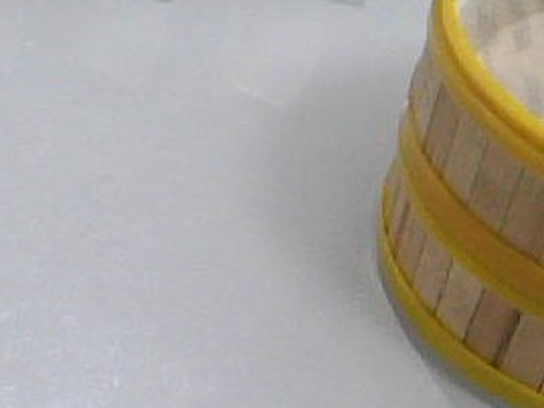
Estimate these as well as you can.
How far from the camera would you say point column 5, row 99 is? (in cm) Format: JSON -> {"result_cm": 52.9}
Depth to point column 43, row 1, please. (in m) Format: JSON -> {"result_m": 0.601}
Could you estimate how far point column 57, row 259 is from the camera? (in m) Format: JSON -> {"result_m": 0.448}
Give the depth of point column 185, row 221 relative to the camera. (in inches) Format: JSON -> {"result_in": 18.7}
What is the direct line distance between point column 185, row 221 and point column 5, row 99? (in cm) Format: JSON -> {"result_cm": 13.0}
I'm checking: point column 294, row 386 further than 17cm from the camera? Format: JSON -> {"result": true}
